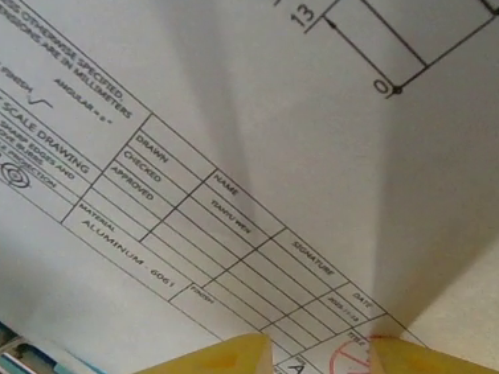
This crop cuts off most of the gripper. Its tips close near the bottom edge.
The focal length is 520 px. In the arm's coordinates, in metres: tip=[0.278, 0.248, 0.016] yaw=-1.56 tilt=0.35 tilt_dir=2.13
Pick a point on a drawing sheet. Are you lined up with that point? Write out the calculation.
Drawing sheet: pixel (320, 103)
Where the gripper would land: (324, 358)
Error right in the picture ≈ 0.000 m
Error up in the picture ≈ 0.053 m
Picture right, in the arm's axes = (cos(yaw), sin(yaw)) = (cos(-1.56), sin(-1.56)) = (0.011, -1.000)
Picture up, in the arm's axes = (-sin(yaw), cos(yaw)) = (1.000, 0.011)
Move = error right × picture right + error up × picture up = 0.000 × (0.011, -1.000) + 0.053 × (1.000, 0.011) = (0.053, 0.001) m
New position = tip + move = (0.278, 0.248) + (0.053, 0.001) = (0.331, 0.249) m
Length of the move = √(0.053² + 0.001²) = 0.053 m
Lined up (within 0.02 m)? 0.053 ≥ 0.02, so no
